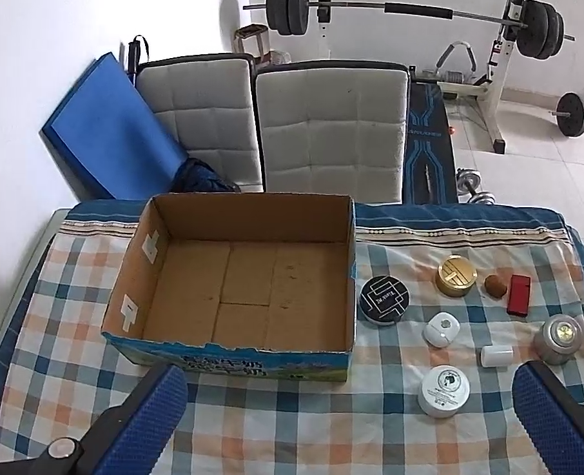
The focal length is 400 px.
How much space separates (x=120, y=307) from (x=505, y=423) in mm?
562

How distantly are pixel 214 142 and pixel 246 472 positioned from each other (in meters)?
0.939

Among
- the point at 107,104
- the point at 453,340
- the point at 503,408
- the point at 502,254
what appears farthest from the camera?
the point at 107,104

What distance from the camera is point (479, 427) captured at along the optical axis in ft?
1.446

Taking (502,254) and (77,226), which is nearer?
(502,254)

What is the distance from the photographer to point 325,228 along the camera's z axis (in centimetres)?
63.9

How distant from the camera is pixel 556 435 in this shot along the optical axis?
74 millimetres

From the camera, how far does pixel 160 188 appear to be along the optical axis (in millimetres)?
1086

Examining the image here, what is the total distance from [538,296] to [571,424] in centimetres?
58.6

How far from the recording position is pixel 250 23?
2.162 metres

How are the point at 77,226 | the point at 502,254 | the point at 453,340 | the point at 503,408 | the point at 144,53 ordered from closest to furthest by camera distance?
the point at 503,408 < the point at 453,340 < the point at 502,254 < the point at 77,226 < the point at 144,53

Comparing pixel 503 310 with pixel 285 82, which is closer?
pixel 503 310

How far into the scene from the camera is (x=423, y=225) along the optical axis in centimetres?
66.3

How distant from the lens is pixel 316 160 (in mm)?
1059

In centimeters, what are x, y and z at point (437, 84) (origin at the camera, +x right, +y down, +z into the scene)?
(78.1, -85.6, 196.3)

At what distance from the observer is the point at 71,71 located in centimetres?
81.6

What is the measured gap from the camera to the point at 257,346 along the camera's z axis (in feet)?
1.828

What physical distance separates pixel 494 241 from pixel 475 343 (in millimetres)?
194

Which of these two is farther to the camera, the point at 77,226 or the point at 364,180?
the point at 364,180

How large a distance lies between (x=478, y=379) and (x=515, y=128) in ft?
6.738

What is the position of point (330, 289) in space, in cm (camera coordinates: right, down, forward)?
(6.0, 8.0, 60.5)

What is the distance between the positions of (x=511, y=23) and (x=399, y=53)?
2.339ft

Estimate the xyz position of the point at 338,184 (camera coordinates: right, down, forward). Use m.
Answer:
(0.131, -0.150, 1.105)
